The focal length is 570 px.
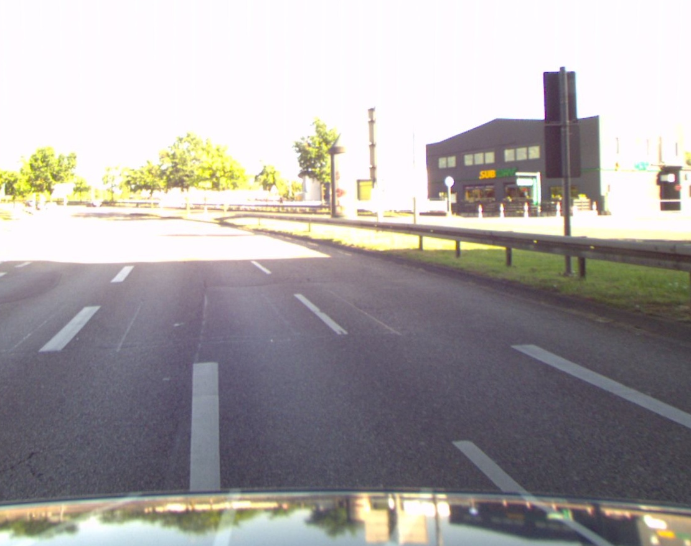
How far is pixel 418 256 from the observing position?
1488 cm

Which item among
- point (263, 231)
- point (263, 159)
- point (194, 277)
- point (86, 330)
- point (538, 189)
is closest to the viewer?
point (86, 330)

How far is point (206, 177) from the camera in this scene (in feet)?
164

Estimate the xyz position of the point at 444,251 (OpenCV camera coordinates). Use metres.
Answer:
(2.46, -0.62, 15.91)

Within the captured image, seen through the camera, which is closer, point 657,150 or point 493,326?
point 493,326

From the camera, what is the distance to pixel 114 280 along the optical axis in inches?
493

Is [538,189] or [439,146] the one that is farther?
[439,146]

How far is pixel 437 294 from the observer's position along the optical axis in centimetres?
1029

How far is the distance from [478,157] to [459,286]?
45.3 meters

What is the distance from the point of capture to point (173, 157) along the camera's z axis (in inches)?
2194

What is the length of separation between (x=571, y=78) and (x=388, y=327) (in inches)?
222

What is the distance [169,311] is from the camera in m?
8.82

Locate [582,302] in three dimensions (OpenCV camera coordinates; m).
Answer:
(3.09, 0.34, 8.60)

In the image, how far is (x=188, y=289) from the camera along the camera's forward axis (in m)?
11.0

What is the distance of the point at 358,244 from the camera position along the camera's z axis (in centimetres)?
1846

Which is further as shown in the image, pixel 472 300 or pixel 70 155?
pixel 70 155

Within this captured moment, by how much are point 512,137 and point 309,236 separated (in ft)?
109

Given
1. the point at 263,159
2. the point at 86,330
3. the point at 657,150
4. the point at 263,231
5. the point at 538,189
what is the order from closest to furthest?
the point at 86,330 < the point at 263,231 < the point at 538,189 < the point at 657,150 < the point at 263,159

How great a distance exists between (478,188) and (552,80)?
48.9m

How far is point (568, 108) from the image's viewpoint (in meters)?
10.1

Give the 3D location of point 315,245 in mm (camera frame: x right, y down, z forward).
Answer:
(-1256, -1063, 21222)

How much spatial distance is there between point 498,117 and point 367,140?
101 ft

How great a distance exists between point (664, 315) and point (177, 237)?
24482 mm
